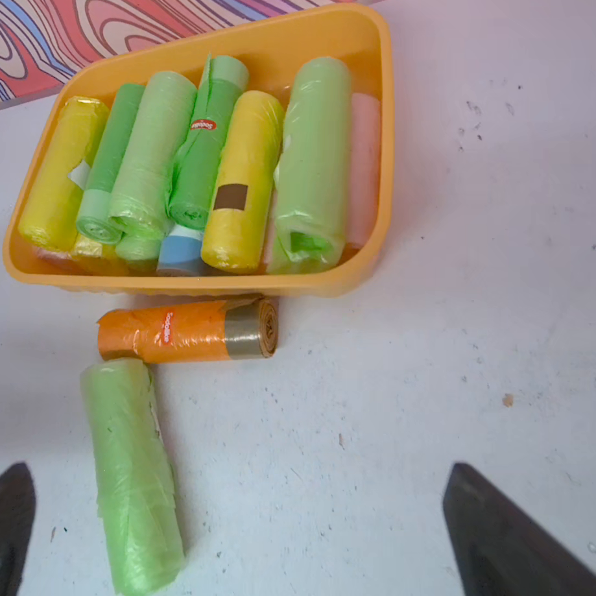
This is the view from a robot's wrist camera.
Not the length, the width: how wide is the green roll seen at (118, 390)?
5.2 centimetres wide.
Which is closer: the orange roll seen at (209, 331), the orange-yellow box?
The orange roll, it seems.
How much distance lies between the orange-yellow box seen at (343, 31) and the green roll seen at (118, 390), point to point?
Straight line: 34.6 centimetres.
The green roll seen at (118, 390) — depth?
Looks like 33.5 centimetres.
